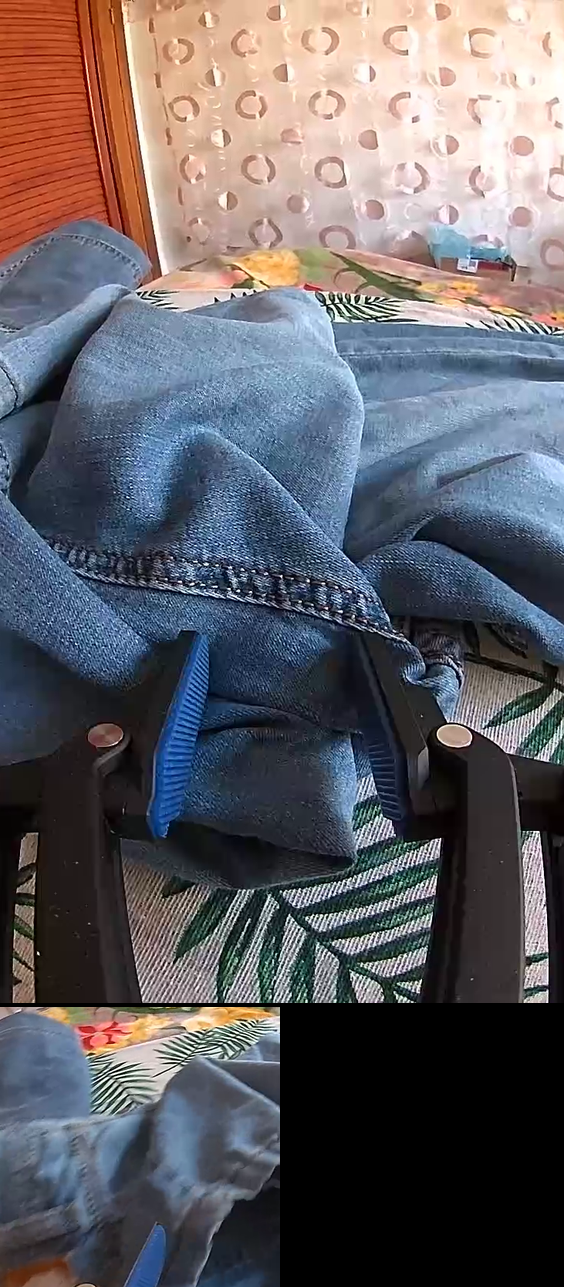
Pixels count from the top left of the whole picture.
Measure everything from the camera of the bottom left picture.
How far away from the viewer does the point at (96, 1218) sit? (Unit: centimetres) 16.3
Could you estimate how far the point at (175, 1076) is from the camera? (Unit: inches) 8.2
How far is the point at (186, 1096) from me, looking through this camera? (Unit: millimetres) 193
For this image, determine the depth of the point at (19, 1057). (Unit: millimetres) 300
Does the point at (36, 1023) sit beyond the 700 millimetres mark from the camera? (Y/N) N
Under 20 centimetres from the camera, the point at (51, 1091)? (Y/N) N
